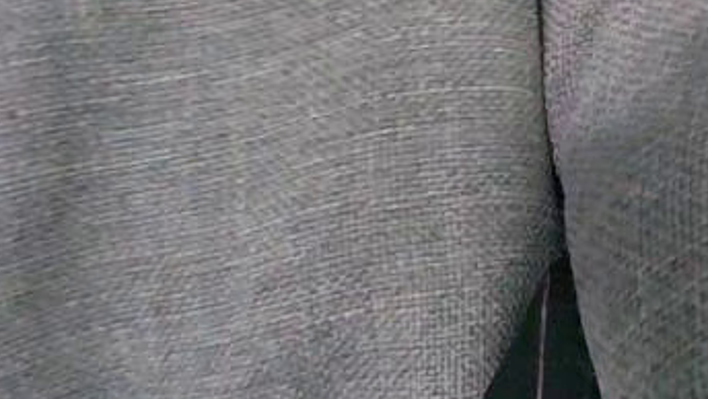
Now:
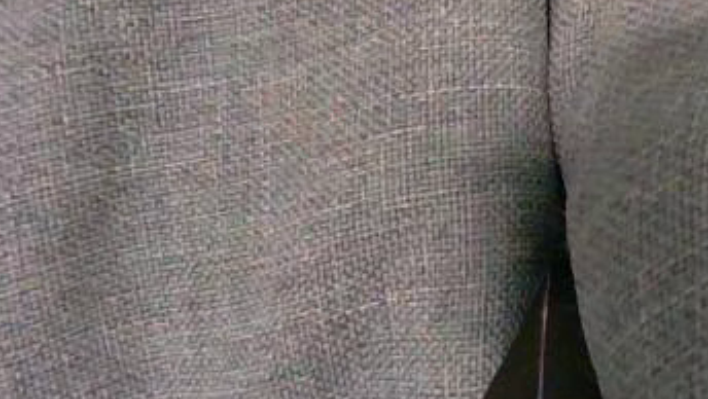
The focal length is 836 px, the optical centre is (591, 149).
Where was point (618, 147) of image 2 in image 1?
moved
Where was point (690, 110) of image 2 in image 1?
moved
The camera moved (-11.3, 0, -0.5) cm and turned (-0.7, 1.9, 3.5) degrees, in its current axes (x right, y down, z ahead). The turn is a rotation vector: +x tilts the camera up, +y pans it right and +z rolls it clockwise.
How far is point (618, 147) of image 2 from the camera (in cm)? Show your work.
Same point in image 1: it moved, so can't triangulate
Depth ≈ 7.6 cm
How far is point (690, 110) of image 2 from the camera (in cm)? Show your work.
Same point in image 1: it moved, so can't triangulate
Depth ≈ 7.0 cm
